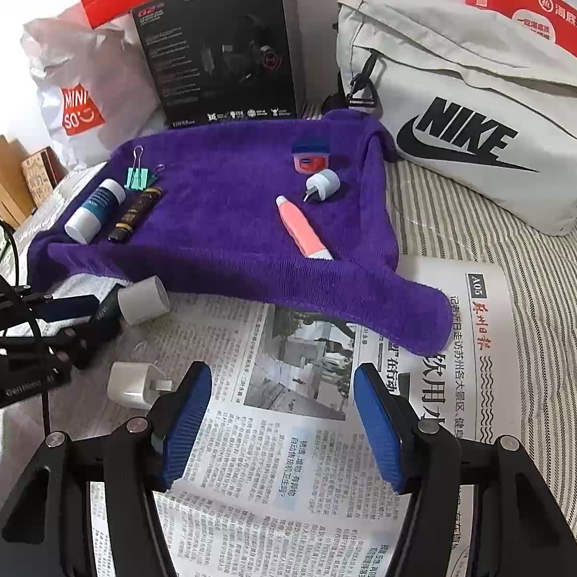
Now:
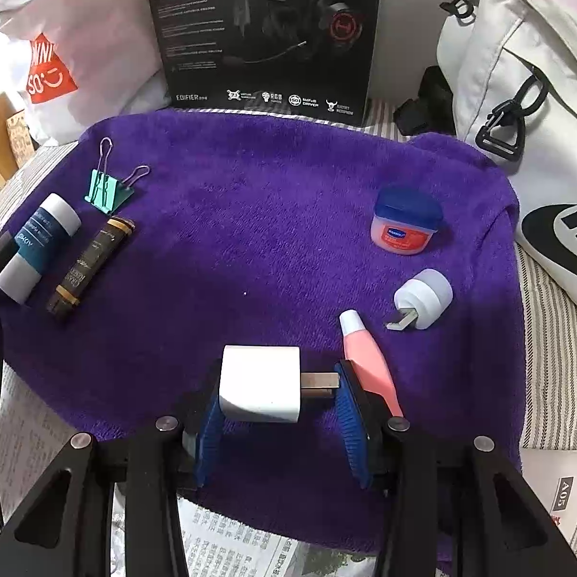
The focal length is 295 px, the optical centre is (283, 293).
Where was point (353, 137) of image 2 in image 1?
[281, 123]
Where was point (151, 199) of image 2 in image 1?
[169, 179]
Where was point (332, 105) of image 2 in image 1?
[275, 111]
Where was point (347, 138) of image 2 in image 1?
[278, 123]
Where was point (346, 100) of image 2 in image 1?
[283, 106]
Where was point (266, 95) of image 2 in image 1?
[233, 113]
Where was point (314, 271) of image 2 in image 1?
[265, 189]
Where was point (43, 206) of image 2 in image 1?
[101, 186]
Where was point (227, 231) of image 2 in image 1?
[217, 183]
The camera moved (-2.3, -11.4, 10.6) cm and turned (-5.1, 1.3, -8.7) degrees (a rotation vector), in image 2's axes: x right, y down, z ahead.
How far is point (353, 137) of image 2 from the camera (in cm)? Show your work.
Match in image 1: (281, 123)
Lens distortion: too large to triangulate
Depth by eye: about 16.7 cm
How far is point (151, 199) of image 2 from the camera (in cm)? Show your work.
Match in image 1: (169, 179)
Lens distortion: too large to triangulate
Depth by eye: about 18.6 cm
